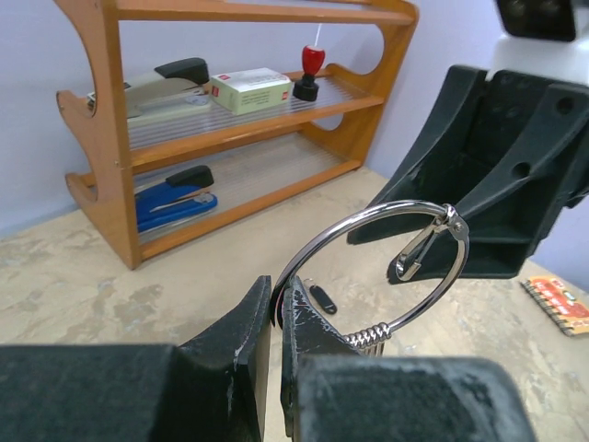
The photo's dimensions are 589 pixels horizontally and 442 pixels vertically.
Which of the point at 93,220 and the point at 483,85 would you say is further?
the point at 93,220

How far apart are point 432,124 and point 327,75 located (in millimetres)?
540

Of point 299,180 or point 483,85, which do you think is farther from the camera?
point 299,180

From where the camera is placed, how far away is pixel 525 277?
598 millimetres

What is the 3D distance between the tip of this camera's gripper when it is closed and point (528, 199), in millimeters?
139

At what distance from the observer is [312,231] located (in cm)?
57.3

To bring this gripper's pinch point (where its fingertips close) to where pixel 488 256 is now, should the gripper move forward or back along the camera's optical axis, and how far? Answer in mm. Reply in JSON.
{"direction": "forward", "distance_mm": 53}

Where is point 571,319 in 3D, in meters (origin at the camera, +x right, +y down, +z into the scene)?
(0.408, 0.142, 0.531)

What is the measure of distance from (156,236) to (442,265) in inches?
15.36

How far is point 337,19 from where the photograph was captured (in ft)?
1.43

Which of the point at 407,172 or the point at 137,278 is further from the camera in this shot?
the point at 137,278

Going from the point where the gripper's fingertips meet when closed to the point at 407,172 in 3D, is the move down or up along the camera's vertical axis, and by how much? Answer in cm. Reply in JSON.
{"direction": "up", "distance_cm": 5.5}

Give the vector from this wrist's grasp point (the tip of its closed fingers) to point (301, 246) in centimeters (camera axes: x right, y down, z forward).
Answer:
(1.2, 0.9, 39.2)

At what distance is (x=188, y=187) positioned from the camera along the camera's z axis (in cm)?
50.6

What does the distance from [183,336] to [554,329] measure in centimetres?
52.1

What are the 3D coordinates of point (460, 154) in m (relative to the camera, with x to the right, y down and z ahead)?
(0.099, -0.043, 0.219)

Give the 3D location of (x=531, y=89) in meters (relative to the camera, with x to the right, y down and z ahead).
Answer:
(0.121, -0.070, 0.184)

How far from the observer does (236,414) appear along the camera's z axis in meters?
0.06

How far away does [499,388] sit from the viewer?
3.3cm

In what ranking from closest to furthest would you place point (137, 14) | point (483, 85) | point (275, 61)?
point (483, 85) → point (137, 14) → point (275, 61)

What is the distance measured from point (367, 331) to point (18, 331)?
37.0cm

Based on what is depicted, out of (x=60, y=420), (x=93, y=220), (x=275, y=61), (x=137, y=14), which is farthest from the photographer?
(x=275, y=61)

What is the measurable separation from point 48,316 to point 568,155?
462 millimetres

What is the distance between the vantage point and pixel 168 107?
1.427ft

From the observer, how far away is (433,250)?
0.18 m

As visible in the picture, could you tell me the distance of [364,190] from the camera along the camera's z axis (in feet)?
2.30

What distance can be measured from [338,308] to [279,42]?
52.4cm
